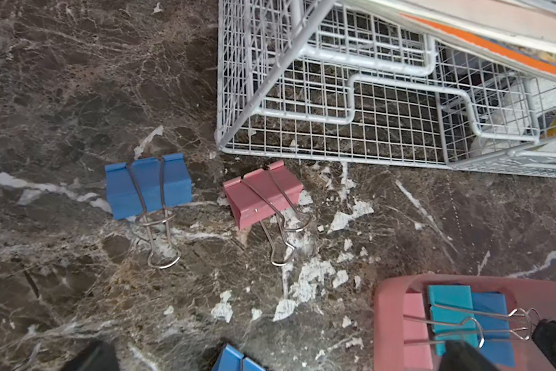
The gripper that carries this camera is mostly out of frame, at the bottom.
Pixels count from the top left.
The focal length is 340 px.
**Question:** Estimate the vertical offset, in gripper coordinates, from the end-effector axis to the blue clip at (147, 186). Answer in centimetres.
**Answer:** Down 2.0 cm

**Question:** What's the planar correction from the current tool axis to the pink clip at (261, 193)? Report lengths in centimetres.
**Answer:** Left 1.2 cm, down 3.7 cm

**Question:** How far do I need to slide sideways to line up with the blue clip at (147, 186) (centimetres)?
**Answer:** Left 8.2 cm

